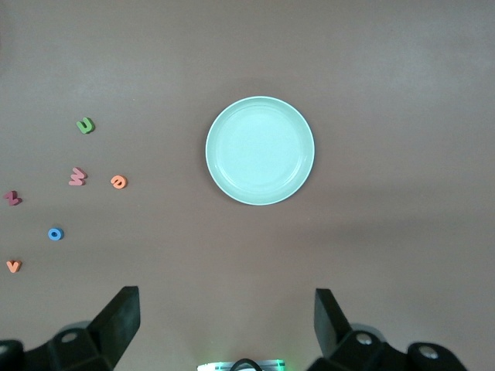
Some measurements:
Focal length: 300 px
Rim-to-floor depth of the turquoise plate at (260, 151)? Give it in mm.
Approx. 17 mm
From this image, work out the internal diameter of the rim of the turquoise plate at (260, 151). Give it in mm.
Approx. 185 mm
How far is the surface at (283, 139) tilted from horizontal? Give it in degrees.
Approx. 3°
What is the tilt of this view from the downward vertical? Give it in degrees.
Approx. 12°
